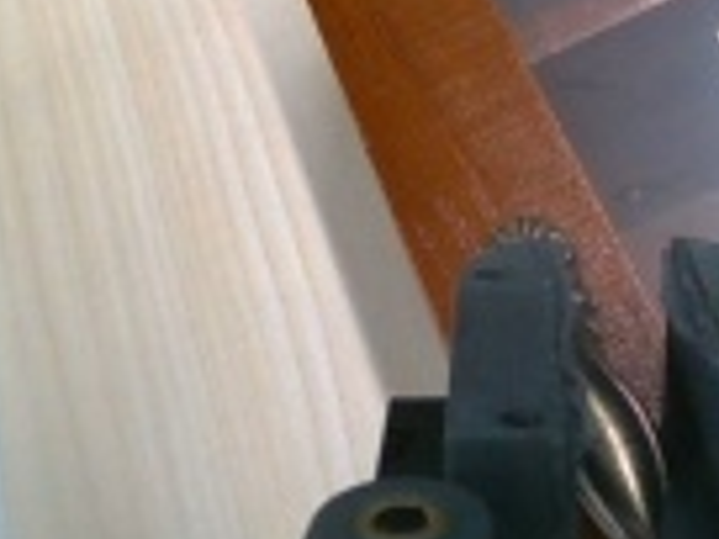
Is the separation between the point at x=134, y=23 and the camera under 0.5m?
yep
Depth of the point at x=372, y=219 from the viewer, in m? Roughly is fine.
That's 0.21m.
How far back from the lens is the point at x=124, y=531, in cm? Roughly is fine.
20cm, roughly.
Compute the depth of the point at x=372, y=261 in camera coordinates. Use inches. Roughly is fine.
8in from the camera.
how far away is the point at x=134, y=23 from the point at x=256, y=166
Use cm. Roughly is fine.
Roughly 5cm.
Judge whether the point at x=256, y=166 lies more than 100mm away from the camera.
yep
